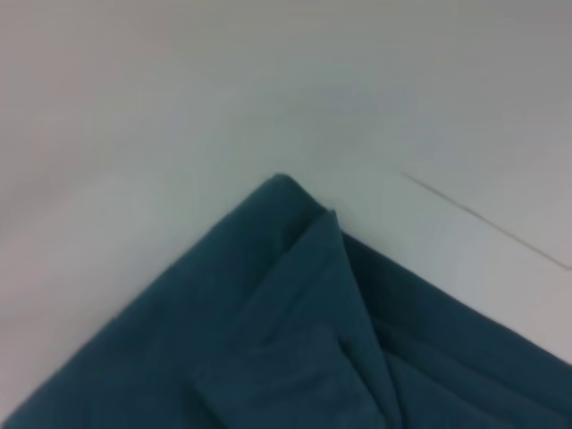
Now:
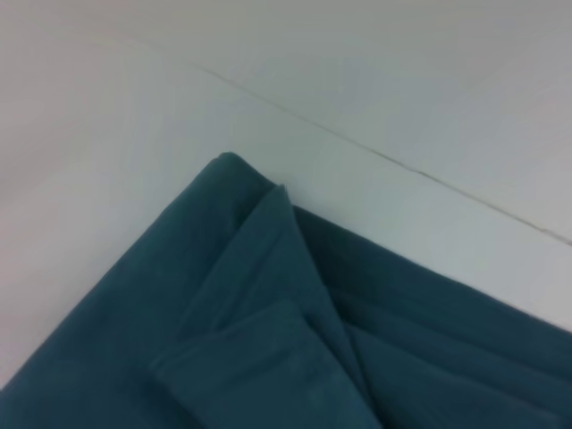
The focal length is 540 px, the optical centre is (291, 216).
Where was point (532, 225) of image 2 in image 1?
out of view
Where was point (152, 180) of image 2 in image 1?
[204, 194]
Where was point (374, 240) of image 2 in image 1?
[420, 274]
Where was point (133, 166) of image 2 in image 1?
[187, 178]
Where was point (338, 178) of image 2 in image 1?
[386, 207]
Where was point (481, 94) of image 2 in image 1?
[535, 135]
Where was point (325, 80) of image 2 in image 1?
[379, 109]
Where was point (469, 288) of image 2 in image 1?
[515, 332]
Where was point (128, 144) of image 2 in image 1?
[183, 156]
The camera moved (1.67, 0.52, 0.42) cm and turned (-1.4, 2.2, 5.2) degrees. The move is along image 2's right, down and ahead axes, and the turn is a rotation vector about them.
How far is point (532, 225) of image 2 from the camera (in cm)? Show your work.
Match in image 1: out of view, so can't triangulate
Estimated depth: about 31.7 cm
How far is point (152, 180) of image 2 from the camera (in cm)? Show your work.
Match in image 1: (204, 194)
Lens distortion: small
Without the rotation = (204, 194) rotated by (1.4, -2.2, -5.2) degrees = (180, 190)
Shift in x = 180 - 152 = 28 px
Pixels from centre = 180 - 291 = -111 px
Depth = (focal length * move right - pixels from centre * move ahead) / shift = (540 * 1.67 - (-111) * 0.42) / 28 = (901.8 - (-46.62)) / 28 = 948.42 / 28 = 33.9 cm
